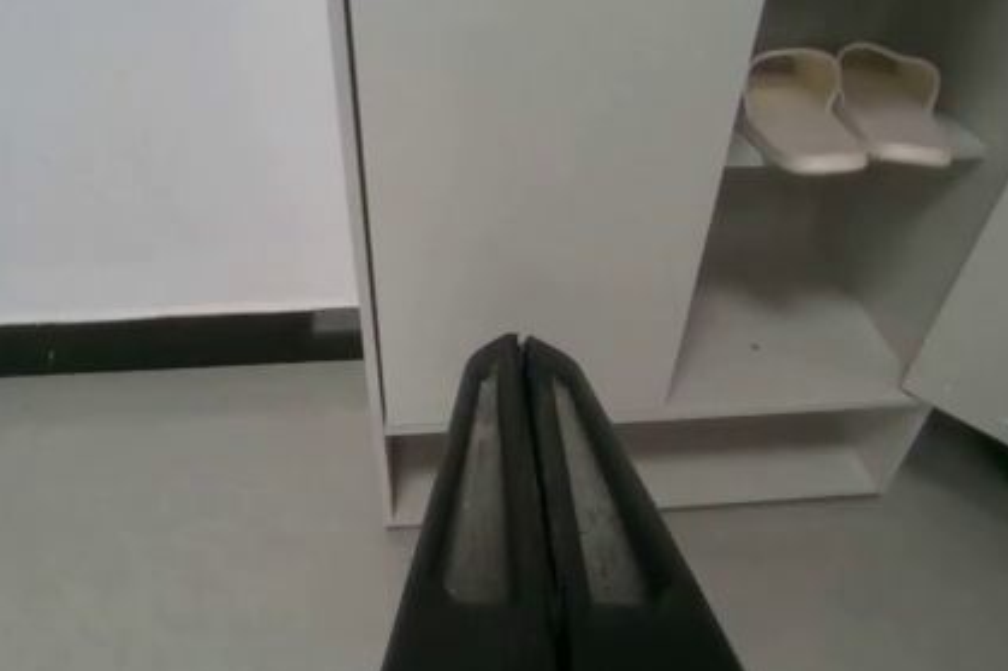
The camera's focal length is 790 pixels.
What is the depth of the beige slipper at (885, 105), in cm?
61.7
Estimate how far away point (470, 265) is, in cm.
54.0
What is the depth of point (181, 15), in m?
0.67
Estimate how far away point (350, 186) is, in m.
0.48
